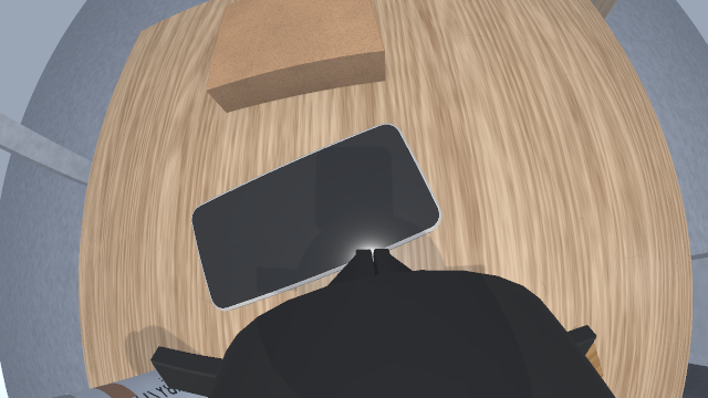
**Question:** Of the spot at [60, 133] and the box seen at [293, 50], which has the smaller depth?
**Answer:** Comparing how far the spot at [60, 133] and the box seen at [293, 50] are from the camera, the nearer is the box seen at [293, 50].

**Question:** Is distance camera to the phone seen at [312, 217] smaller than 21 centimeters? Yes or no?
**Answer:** Yes.

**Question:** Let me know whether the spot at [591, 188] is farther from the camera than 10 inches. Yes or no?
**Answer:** No.

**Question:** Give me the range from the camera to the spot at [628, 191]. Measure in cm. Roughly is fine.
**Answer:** The spot at [628, 191] appears at a camera distance of 16 centimeters.

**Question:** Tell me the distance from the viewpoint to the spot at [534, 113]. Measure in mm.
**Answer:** From the lens, the spot at [534, 113] is about 181 millimeters away.

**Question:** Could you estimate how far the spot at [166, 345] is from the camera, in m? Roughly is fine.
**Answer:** The distance between the lens and the spot at [166, 345] is 0.17 meters.

